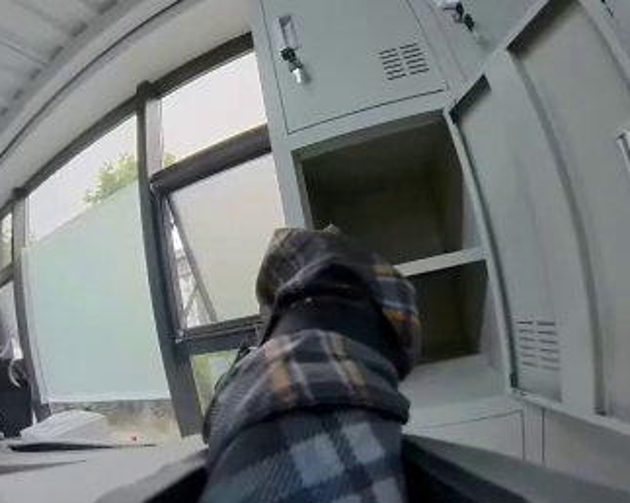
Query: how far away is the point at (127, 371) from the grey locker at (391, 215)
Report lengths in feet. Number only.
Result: 5.6
